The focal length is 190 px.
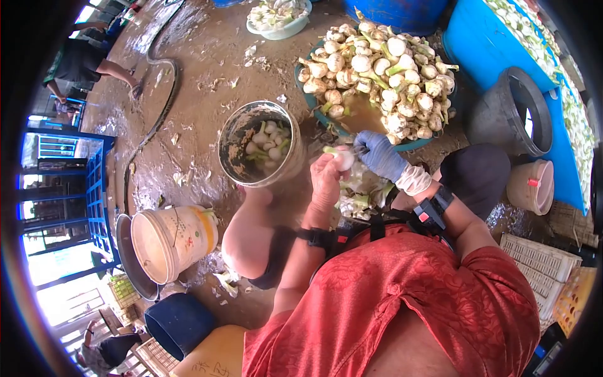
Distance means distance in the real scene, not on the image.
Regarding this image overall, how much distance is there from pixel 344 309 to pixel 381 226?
22.5 centimetres

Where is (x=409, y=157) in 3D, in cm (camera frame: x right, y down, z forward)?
(36.6, -13.3, 67.5)

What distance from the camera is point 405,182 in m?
0.330

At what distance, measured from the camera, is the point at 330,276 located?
0.864 feet

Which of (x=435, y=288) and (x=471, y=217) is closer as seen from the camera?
(x=435, y=288)

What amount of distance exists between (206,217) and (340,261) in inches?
27.88

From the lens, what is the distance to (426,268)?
196 millimetres

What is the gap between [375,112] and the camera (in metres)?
0.567

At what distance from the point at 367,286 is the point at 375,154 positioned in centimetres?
22.8

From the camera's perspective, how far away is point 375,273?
0.765 feet

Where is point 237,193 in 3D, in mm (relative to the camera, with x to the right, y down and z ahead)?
(-332, 9, 790)

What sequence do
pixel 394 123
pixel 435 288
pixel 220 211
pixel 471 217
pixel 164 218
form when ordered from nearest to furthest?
pixel 435 288, pixel 471 217, pixel 394 123, pixel 164 218, pixel 220 211

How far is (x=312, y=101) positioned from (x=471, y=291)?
0.623 metres

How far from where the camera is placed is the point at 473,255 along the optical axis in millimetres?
201

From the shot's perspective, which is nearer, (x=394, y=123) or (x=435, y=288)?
(x=435, y=288)

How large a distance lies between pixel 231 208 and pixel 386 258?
0.735m

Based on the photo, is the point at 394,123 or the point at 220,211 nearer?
the point at 394,123

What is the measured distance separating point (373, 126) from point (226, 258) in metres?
0.554

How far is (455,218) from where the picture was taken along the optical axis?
0.922 ft

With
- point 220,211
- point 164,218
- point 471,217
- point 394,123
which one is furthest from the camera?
point 220,211

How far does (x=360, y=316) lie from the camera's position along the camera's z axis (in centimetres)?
18.1

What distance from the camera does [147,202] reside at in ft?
2.886

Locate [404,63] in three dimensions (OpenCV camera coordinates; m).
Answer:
(0.241, -0.342, 0.387)
